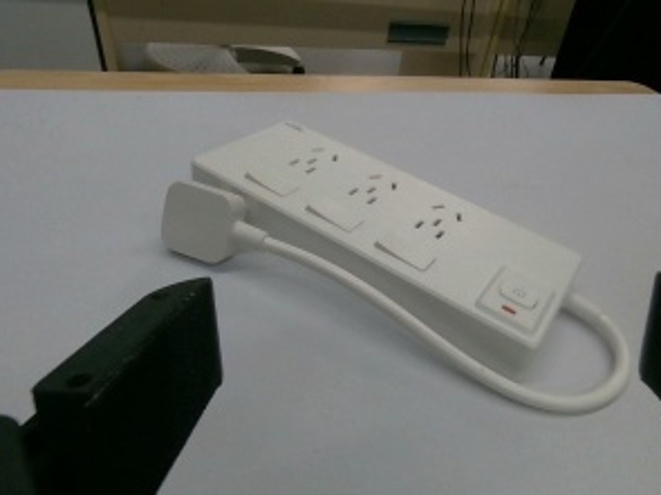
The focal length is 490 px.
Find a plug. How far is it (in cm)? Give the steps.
Pixel: (205, 229)
Opposite edges: (164, 212), (261, 239)
Size in the image = √((261 - 164)² + (239 - 212)²) = 101 px
Real size ≈ 5.0 cm
Distance = focal length × real size / size in the image = 490 × 5.0 / 101 = 24.3 cm
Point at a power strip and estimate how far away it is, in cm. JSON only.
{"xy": [478, 274], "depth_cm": 23.9}
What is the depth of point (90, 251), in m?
0.245
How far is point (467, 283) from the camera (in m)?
0.232
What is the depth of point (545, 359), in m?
0.236
